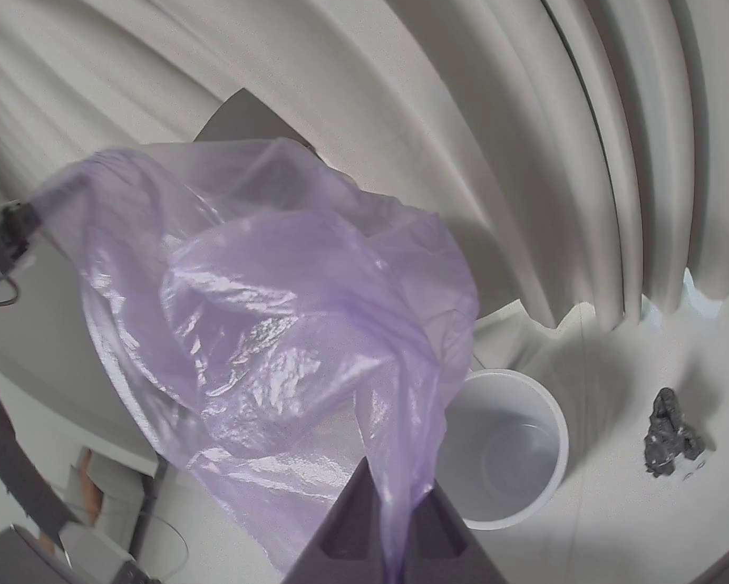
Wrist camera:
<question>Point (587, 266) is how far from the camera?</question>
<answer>41.8 centimetres</answer>
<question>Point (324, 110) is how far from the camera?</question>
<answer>38.3 centimetres</answer>
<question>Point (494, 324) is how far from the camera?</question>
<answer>68.2 centimetres</answer>
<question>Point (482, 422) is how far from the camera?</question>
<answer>46.5 centimetres</answer>
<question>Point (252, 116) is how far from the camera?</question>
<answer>49.7 centimetres</answer>
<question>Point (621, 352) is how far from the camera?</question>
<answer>41.3 centimetres</answer>
